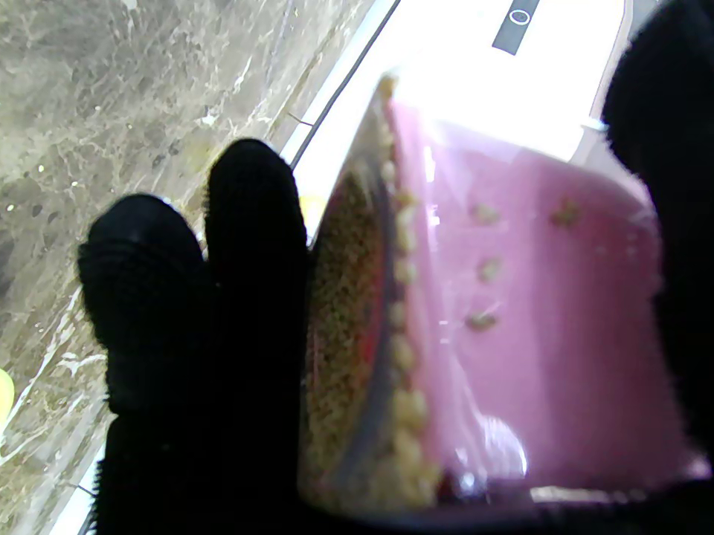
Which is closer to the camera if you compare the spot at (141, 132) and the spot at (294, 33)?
spot at (141, 132)

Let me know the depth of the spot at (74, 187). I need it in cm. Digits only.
22.6

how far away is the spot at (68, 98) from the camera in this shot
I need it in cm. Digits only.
19.3

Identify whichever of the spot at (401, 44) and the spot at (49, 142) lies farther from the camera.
spot at (401, 44)

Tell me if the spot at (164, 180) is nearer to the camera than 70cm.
Yes

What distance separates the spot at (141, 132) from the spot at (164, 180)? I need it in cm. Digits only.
5.7

